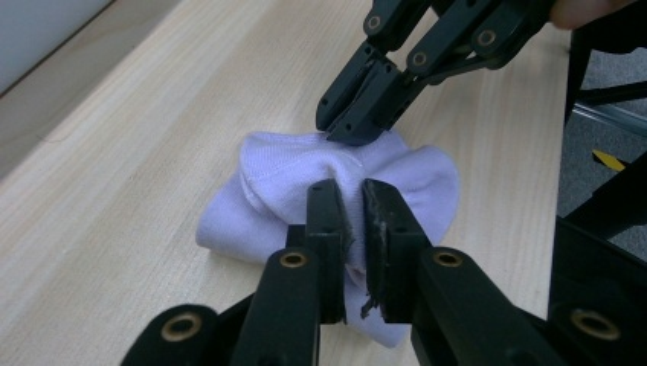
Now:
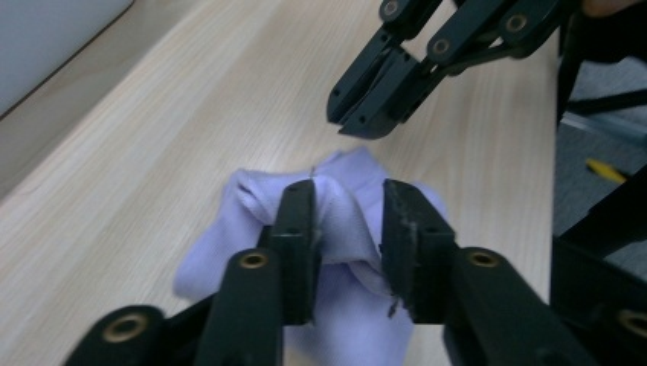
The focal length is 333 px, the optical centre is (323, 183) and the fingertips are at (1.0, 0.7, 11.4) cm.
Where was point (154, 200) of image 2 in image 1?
[178, 151]
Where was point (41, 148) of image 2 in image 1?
[70, 100]
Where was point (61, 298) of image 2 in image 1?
[94, 236]
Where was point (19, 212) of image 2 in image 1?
[52, 157]
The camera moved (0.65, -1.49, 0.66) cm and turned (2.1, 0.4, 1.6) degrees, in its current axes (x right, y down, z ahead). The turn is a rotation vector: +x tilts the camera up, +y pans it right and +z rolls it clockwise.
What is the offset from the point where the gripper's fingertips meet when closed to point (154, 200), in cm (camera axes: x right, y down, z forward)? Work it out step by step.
Same point in image 1: (178, 151)
Lens distortion: small
Corrected for the turn = (178, 151) rotated by (-2.1, -0.4, -1.6) degrees = (175, 167)
Shift in y = 167 - 200 = -33 px
Pixels from centre = 167 - 183 = -16 px
Depth = (focal length * move down - pixels from centre * move ahead) / shift = (333 * (-1.49) - (-16) * 0.66) / (-33) = (-496.17 - (-10.56)) / (-33) = -485.61 / (-33) = 14.7 cm
Right of the camera = (x - centre x) * depth / focal length = (154 - 323) * 14.7 / 333 = -7.5 cm
Down from the camera = (y - centre y) * depth / focal length = (200 - 183) * 14.7 / 333 = 0.8 cm
From the fingertips = (right, down, depth) - fingertips = (-7.5, 0.8, 14.7) - (1.0, 0.7, 11.4) = (-8.5, 0.1, 3.3) cm
Is that point where the fingertips would close? no
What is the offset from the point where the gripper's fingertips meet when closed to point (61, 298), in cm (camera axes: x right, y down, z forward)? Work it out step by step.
Same point in image 1: (94, 236)
Lens distortion: small
Corrected for the turn = (94, 236) rotated by (-2.1, -0.4, -1.6) degrees = (91, 255)
Shift in y = 255 - 298 = -43 px
Pixels from centre = 255 - 183 = 72 px
Depth = (focal length * move down - pixels from centre * move ahead) / shift = (333 * (-1.49) - 72 * 0.66) / (-43) = (-496.17 - 47.52) / (-43) = -543.69 / (-43) = 12.6 cm
Right of the camera = (x - centre x) * depth / focal length = (61 - 323) * 12.6 / 333 = -9.9 cm
Down from the camera = (y - centre y) * depth / focal length = (298 - 183) * 12.6 / 333 = 4.4 cm
From the fingertips = (right, down, depth) - fingertips = (-9.9, 4.4, 12.6) - (1.0, 0.7, 11.4) = (-10.9, 3.7, 1.2) cm
Is that point where the fingertips would close? no
